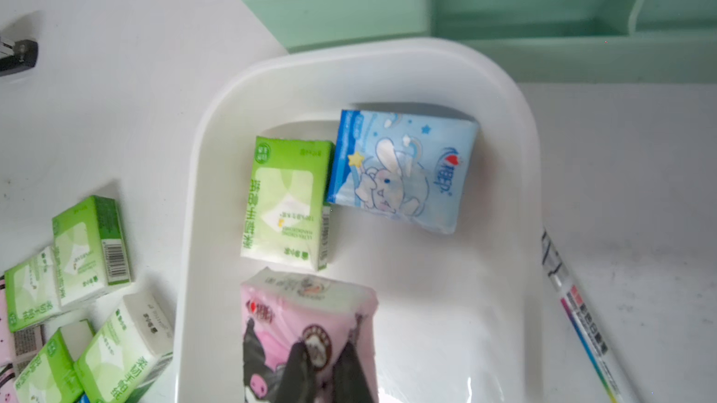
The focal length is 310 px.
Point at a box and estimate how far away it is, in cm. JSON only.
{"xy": [129, 352], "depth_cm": 21.9}
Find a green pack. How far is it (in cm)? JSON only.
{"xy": [89, 244], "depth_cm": 24.5}
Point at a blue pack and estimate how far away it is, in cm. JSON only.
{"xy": [401, 161], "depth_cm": 16.4}
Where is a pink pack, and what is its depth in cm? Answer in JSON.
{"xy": [314, 309], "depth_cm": 8.9}
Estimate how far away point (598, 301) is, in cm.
15.5
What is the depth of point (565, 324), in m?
0.16
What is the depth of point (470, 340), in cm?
17.2
